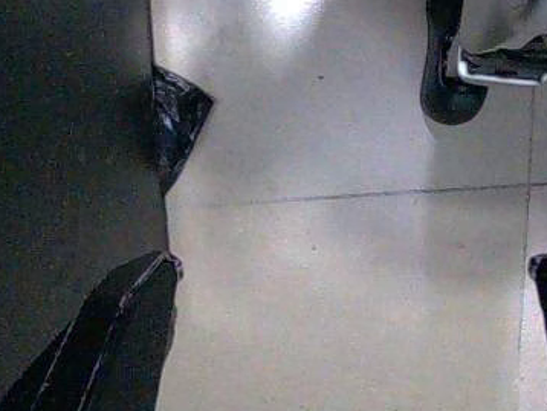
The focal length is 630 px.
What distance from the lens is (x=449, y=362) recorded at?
0.674 metres

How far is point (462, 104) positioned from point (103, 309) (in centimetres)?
51.8

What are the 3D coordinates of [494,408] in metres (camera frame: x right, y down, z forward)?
(0.248, 0.228, 0.689)

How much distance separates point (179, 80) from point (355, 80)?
0.542ft

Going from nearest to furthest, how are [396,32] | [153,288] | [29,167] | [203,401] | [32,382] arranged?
1. [32,382]
2. [153,288]
3. [29,167]
4. [396,32]
5. [203,401]

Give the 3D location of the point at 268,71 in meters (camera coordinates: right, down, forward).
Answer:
(-0.004, -0.126, 0.589)

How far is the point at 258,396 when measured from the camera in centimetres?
69.3

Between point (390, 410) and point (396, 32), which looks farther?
point (390, 410)

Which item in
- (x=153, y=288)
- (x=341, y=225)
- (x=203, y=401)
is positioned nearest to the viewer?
(x=153, y=288)

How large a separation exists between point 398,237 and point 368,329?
0.107 m

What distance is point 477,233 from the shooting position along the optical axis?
62.9 centimetres

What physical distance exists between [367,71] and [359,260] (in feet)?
0.632

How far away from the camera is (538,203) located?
617 millimetres

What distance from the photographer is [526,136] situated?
596mm

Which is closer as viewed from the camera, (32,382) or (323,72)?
(32,382)

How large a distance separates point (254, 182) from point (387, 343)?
0.741 feet

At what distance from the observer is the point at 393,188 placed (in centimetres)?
62.0

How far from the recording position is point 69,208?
390 millimetres

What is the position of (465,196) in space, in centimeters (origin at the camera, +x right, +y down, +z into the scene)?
(19.3, -0.9, 61.8)

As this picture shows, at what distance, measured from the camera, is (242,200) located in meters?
0.631

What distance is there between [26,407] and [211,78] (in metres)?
0.539

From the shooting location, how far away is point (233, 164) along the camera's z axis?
24.37 inches

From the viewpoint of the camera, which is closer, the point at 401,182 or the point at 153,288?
the point at 153,288
